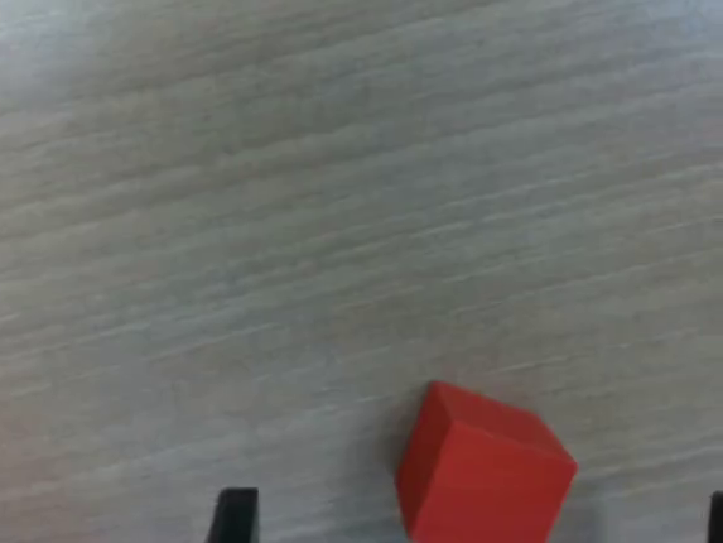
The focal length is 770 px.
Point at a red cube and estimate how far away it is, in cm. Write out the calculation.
Position in the image: (486, 474)
Edges: (405, 454), (560, 507)
Size in the image = √((560 - 405)² + (507 - 454)²) = 164 px
Physical size ≈ 3.4 cm
Distance from the camera = focal length × physical size / size in the image = 770 × 3.4 / 164 = 16.0 cm
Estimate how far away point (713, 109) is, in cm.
16.1
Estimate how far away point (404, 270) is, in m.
0.17
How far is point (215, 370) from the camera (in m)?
0.17
